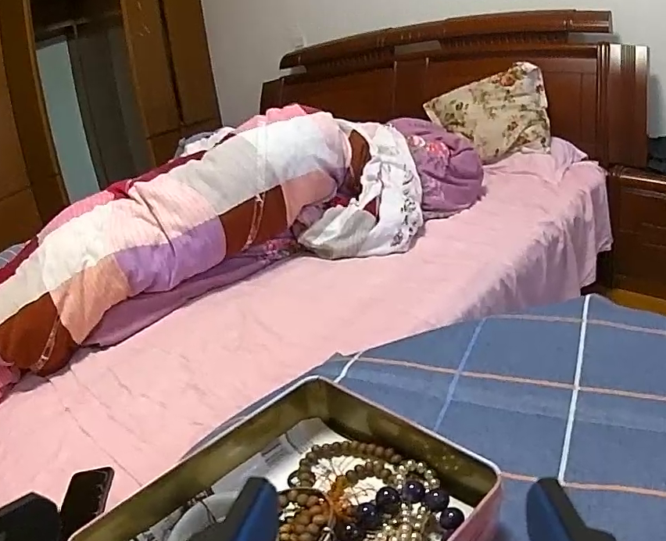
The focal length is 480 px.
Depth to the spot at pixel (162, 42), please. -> 274.5cm.
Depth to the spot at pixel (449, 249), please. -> 101.5cm.
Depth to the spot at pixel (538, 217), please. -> 113.6cm.
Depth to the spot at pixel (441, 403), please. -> 33.1cm.
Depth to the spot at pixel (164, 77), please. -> 281.0cm.
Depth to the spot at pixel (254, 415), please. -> 28.2cm.
